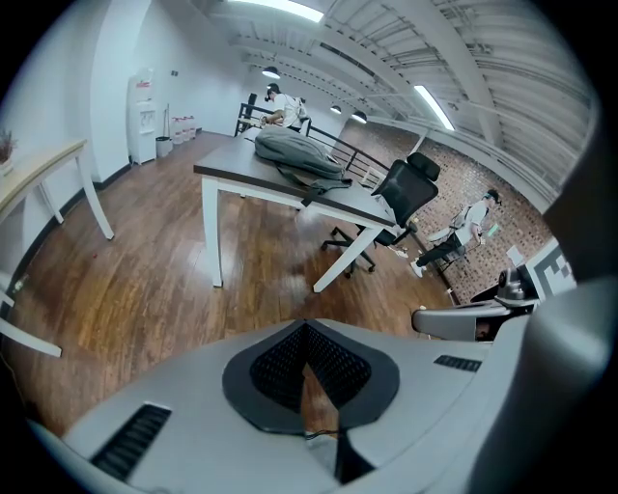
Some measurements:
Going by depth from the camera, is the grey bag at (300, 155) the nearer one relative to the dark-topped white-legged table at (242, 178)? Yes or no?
no
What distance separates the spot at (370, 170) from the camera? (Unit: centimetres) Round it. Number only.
330
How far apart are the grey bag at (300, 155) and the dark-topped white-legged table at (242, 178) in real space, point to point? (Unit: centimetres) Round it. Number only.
28
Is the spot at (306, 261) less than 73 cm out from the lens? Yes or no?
no
